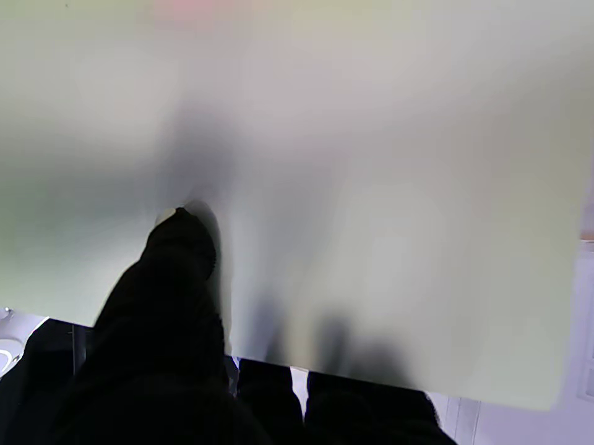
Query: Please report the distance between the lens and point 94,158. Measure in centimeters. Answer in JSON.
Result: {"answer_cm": 11}
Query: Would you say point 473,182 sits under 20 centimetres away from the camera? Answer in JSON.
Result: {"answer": true}
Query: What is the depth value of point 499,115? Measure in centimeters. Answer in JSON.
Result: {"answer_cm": 10}
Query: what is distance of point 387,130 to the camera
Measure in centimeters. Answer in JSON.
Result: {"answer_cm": 10}
